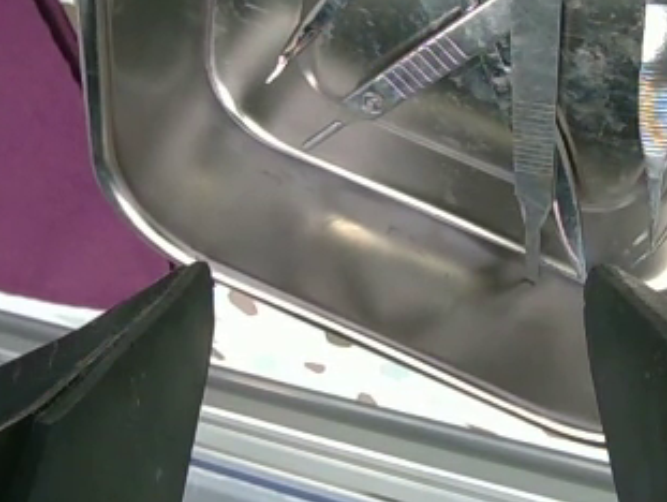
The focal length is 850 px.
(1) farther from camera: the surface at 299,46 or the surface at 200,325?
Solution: the surface at 299,46
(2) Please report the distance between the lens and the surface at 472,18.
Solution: 17.7 centimetres
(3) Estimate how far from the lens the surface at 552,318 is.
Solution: 23.5 centimetres
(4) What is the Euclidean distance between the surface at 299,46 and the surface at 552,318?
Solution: 10.2 centimetres
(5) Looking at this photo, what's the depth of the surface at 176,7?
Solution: 20.8 centimetres
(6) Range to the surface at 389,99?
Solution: 20.5 centimetres
